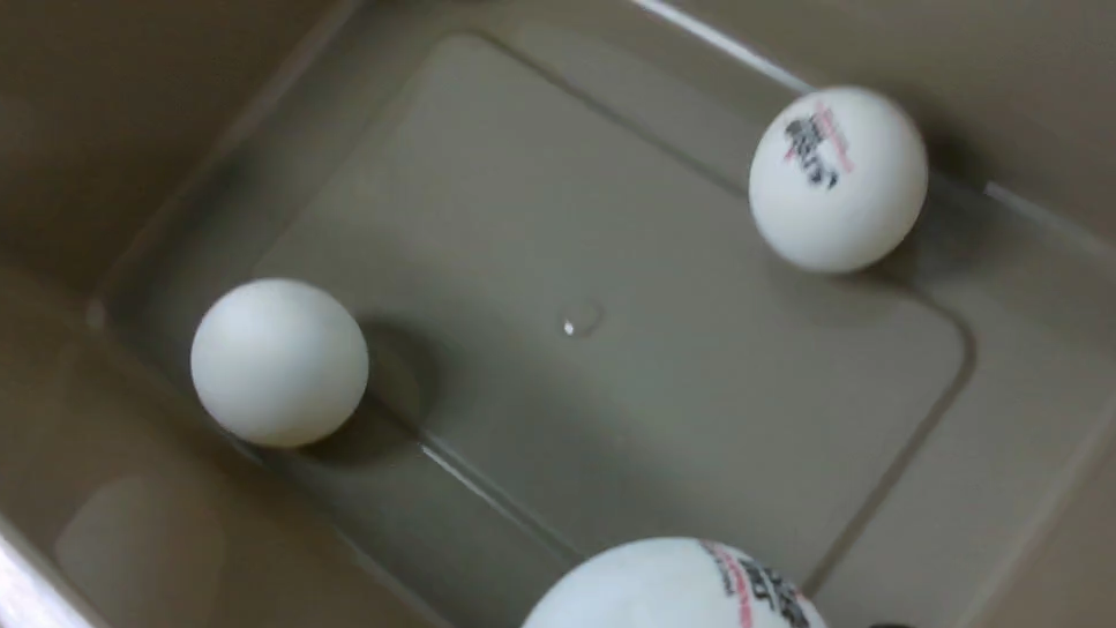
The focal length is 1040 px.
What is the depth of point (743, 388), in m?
0.254
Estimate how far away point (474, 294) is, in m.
0.274
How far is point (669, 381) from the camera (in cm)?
25.8
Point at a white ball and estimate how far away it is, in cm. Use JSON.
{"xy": [840, 171], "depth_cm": 22.6}
